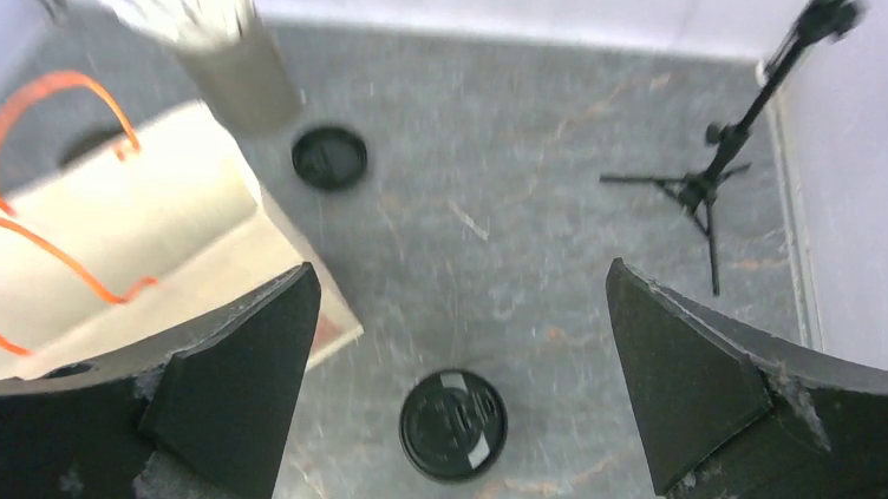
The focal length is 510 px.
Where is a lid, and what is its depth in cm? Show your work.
Location: (454, 417)
Opposite edges: (400, 425), (507, 425)
Size in pixels = 507 − 400 = 107 px
Actual size ≈ 8.7 cm
Distance = focal length × actual size / size in pixels = 510 × 8.7 / 107 = 41.5 cm
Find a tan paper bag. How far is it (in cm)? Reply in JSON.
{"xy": [158, 210], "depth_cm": 40.0}
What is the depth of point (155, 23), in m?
0.517
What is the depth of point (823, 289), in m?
0.561
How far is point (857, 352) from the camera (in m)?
0.508
